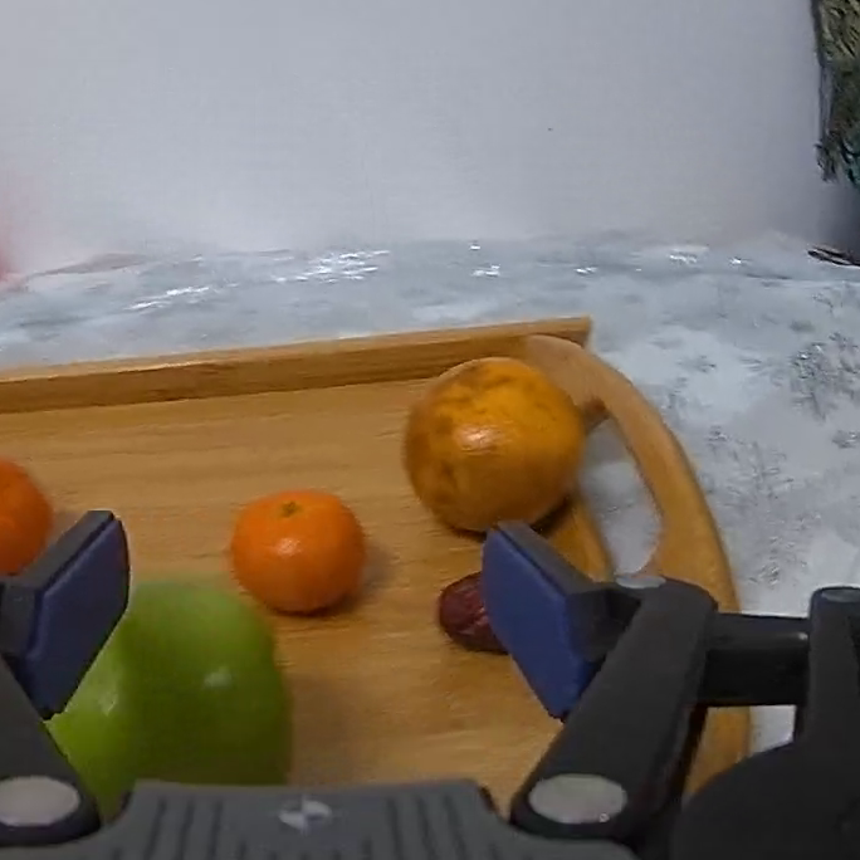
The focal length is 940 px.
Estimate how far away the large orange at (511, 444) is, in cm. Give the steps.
Real size ≈ 5.0 cm
Edge pixels: (405, 444), (582, 444)
Apparent size = 582 − 405 = 177 px
Distance from the camera = focal length × real size ÷ apparent size = 940 × 5.0 ÷ 177 = 26.6 cm
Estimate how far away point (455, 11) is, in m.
0.666
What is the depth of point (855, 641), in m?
0.076
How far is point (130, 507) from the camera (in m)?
0.304
